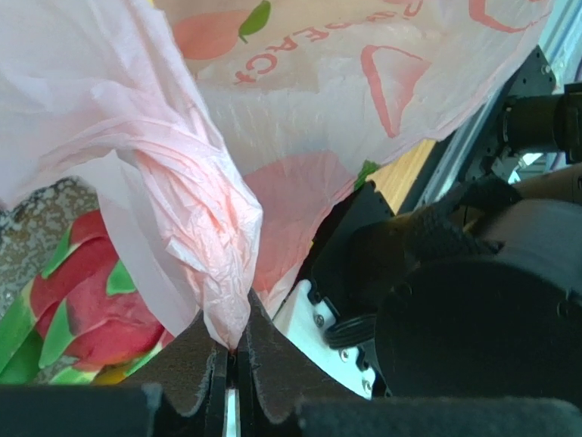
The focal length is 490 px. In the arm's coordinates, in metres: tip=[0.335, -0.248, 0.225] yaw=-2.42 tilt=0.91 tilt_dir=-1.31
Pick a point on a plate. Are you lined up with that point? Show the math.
Plate: at (12, 245)
Going straight down, the gripper lands at: (80, 240)
Gap right in the image: about -0.044 m
Gap up in the image: about 0.000 m
Image right, in the arm's axes = (cos(yaw), sin(yaw)) = (cos(-2.42), sin(-2.42)) = (-0.751, -0.661)
Image up, in the arm's axes = (-sin(yaw), cos(yaw)) = (0.661, -0.751)
Move = gap right * image right + gap up * image up = -0.044 * (-0.751, -0.661) + 0.000 * (0.661, -0.751) = (0.033, 0.029) m
New position = tip + move = (0.335, -0.248) + (0.033, 0.029) = (0.368, -0.219) m
Distance to move = sqrt(0.033^2 + 0.029^2) = 0.044 m
Lined up (within 0.02 m)? 0.044 >= 0.02, so no
